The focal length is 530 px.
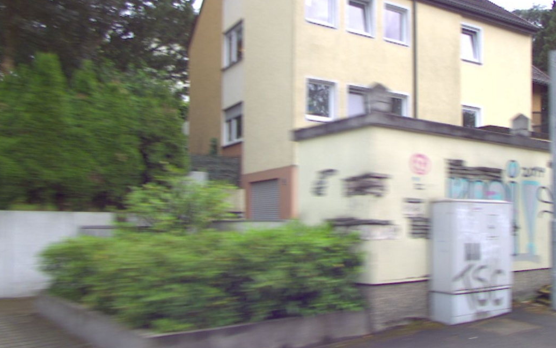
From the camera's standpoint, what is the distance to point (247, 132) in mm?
17128

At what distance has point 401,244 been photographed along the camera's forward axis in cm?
622

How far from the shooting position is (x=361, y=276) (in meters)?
6.15

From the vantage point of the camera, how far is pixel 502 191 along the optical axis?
730cm

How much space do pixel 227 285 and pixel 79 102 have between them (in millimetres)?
5955

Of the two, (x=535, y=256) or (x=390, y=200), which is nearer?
(x=390, y=200)

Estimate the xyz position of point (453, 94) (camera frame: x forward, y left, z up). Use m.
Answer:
(17.47, -5.82, 2.51)

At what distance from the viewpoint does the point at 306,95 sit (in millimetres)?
14714

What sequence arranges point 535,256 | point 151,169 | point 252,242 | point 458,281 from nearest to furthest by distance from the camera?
point 252,242 → point 458,281 → point 535,256 → point 151,169

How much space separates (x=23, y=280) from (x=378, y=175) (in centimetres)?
701

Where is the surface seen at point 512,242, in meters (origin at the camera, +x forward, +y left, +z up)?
(6.66, -3.02, -0.84)

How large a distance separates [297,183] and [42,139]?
5212 mm

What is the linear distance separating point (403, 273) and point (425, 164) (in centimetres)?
134

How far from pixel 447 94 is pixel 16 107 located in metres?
12.7

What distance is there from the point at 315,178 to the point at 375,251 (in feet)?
4.63

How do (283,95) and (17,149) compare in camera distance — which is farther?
(283,95)

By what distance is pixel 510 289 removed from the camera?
24.0 feet

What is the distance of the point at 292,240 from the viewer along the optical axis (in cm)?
585

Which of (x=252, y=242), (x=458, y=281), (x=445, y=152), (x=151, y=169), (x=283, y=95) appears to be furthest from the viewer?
(x=283, y=95)

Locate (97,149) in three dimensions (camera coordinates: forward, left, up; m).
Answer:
(10.45, 3.45, 0.45)

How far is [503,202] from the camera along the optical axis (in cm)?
664

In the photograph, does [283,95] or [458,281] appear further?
[283,95]

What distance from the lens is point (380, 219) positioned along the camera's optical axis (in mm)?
6057
